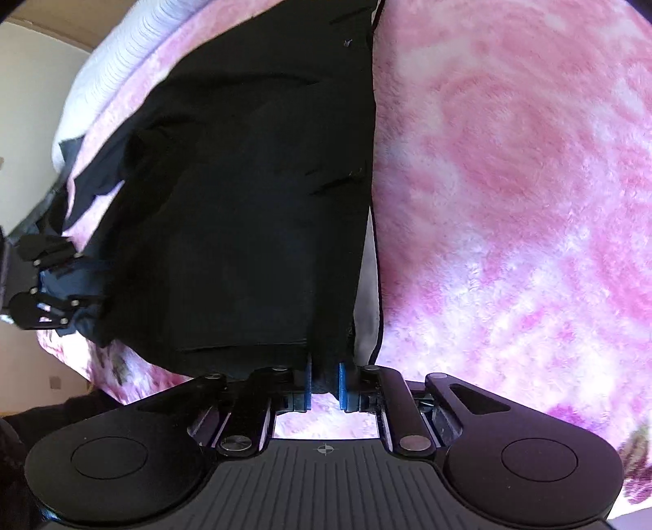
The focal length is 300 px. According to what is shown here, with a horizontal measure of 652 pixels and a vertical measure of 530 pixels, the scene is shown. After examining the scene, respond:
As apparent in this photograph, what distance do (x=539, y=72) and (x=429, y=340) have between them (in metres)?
0.205

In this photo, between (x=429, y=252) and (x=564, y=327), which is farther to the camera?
(x=429, y=252)

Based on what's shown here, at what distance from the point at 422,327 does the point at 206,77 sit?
27.6 centimetres

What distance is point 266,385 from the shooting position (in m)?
0.088

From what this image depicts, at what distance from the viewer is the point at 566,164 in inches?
5.13

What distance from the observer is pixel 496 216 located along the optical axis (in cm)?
15.6

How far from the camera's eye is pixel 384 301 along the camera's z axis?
18.9 centimetres

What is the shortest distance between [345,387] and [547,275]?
0.131 m

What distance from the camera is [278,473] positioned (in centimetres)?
4.9

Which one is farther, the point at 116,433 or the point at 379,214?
the point at 379,214

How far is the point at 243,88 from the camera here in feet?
0.692

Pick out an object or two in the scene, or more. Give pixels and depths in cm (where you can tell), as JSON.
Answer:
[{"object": "pink rose-patterned blanket", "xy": [509, 183], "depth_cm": 15.2}, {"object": "white ribbed cover", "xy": [109, 73]}]

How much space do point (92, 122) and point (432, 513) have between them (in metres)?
1.127

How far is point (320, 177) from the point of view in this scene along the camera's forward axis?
0.196 m

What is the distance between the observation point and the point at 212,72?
0.220 metres

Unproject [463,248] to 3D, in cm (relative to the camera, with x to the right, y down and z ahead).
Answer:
(8.5, -1.9, 16.8)

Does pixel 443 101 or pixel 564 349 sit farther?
pixel 443 101

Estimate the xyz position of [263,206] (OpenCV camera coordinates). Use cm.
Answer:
(-3.7, -4.9, 19.6)
